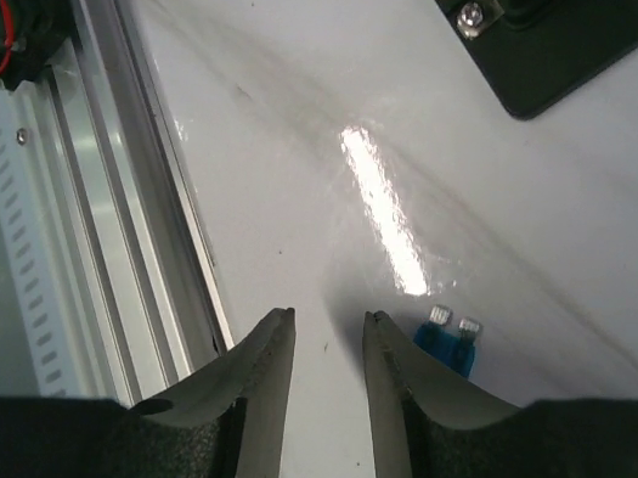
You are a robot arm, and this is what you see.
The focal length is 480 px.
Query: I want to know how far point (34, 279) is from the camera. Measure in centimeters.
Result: 28.0 cm
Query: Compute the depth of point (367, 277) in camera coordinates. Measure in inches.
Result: 6.1 in
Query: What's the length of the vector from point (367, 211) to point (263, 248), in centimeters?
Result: 4.6 cm
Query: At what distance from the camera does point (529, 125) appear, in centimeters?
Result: 12.7 cm
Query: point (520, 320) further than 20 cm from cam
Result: nope
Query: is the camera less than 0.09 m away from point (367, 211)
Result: nope
